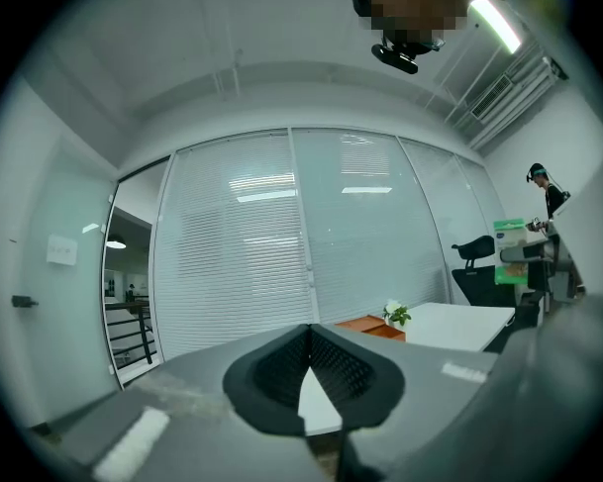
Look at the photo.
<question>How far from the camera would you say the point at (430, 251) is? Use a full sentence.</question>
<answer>Looking through the camera, the point at (430, 251) is about 92.1 cm away.</answer>
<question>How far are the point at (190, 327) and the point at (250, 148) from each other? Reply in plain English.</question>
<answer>Straight-line distance, the point at (190, 327) to the point at (250, 148): 133.2 cm.</answer>
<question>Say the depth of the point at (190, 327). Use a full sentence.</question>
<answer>The camera is separated from the point at (190, 327) by 71.1 cm.</answer>
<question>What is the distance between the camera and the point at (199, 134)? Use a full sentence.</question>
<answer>As far as I can tell, the point at (199, 134) is 105.9 cm from the camera.</answer>
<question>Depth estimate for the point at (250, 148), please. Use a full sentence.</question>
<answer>The camera depth at the point at (250, 148) is 105.2 cm.</answer>
